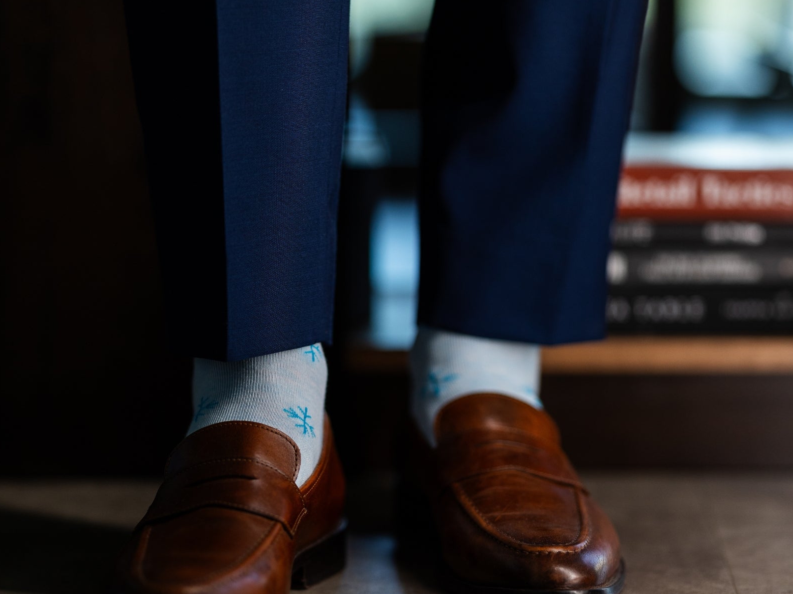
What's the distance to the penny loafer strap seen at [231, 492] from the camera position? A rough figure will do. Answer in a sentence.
In this image, the depth of the penny loafer strap seen at [231, 492] is roughly 0.98m.
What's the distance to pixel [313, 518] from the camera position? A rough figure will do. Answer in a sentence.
In this image, the depth of pixel [313, 518] is roughly 1.05m.
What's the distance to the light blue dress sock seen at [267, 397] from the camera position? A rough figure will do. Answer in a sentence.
In this image, the depth of the light blue dress sock seen at [267, 397] is roughly 1.04m.
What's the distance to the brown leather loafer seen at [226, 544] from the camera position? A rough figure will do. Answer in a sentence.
In this image, the depth of the brown leather loafer seen at [226, 544] is roughly 0.94m.
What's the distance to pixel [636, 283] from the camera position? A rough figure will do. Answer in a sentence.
In this image, the depth of pixel [636, 283] is roughly 1.38m.
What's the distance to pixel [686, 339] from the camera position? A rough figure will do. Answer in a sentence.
In this image, the depth of pixel [686, 339] is roughly 1.37m.
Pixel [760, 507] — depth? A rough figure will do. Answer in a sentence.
The scene depth at pixel [760, 507] is 1.25m.
